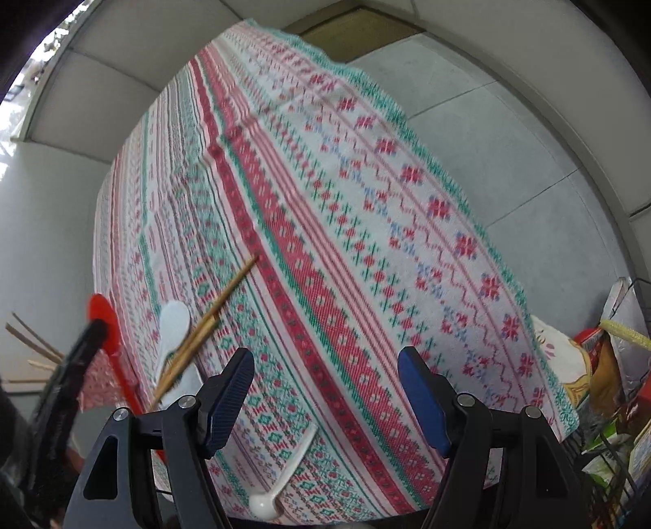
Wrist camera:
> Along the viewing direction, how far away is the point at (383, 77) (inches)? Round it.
19 in
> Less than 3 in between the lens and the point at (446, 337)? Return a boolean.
false
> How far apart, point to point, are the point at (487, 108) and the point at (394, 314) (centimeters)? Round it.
59 cm
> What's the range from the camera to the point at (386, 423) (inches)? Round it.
6 in
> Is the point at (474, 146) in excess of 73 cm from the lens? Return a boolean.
false
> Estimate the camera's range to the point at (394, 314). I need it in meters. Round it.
0.15 m
